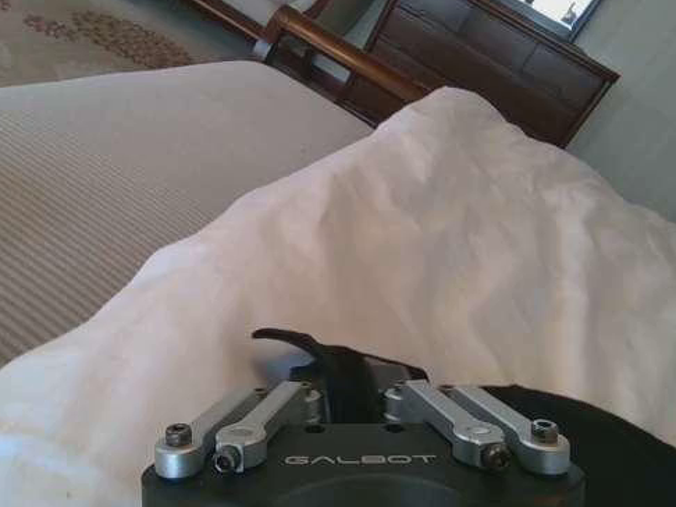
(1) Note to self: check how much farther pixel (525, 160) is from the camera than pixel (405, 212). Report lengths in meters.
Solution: 0.604
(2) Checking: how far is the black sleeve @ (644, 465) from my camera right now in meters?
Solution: 0.351
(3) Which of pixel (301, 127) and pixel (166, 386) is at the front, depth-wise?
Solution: pixel (166, 386)
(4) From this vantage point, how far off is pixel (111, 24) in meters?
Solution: 2.547
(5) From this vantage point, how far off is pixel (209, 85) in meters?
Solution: 1.094
